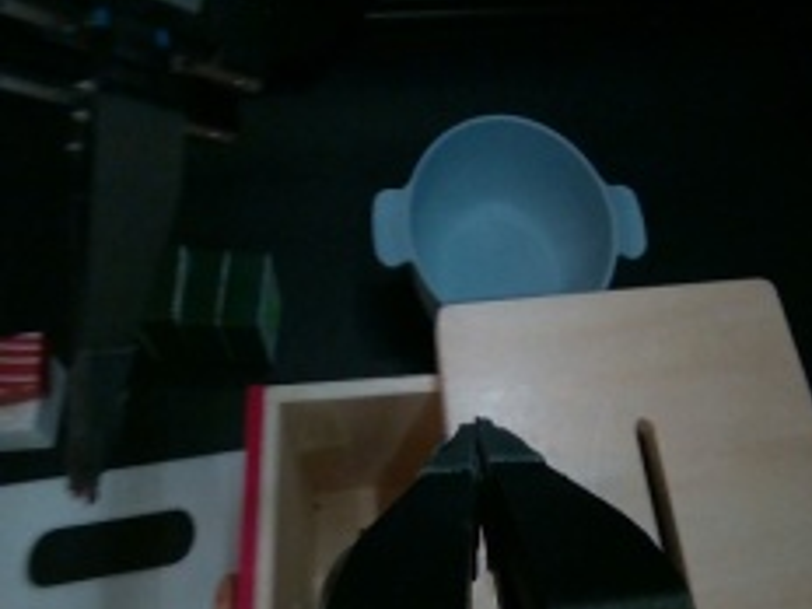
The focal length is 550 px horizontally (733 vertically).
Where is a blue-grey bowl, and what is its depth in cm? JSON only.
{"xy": [519, 211], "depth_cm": 35.4}
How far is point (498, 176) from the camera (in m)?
0.349
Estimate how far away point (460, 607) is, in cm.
7.4
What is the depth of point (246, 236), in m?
0.343
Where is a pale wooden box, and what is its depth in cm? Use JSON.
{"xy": [687, 463], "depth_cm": 19.4}
